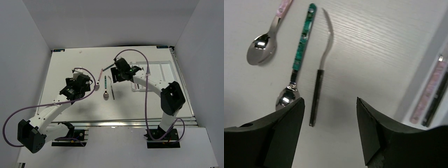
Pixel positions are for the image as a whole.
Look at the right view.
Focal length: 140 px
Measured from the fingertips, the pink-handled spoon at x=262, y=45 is 172 millimetres away.
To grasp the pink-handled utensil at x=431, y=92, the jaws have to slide right.
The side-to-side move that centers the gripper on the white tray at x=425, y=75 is 158 millimetres right.
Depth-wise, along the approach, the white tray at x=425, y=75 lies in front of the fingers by 80 millimetres.
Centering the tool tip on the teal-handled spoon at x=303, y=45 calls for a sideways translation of 52 millimetres left.
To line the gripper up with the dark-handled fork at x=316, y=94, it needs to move 30 millimetres left.
